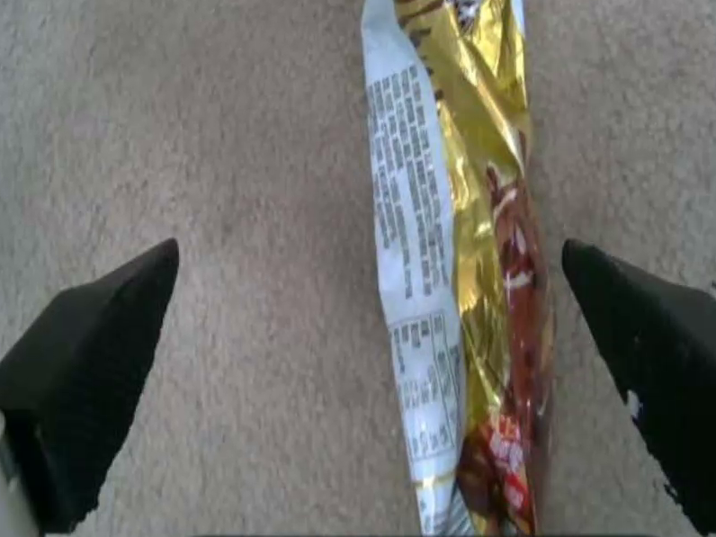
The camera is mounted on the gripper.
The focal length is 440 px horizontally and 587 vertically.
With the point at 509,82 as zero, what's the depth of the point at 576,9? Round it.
4 cm

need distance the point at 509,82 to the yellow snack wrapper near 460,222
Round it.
3 cm

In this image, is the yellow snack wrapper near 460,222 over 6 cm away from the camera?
yes

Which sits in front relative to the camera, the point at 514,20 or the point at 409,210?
the point at 514,20

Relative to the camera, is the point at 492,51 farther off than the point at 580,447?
no

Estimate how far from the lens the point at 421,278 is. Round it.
15 cm

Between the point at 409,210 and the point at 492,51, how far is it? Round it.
4 cm

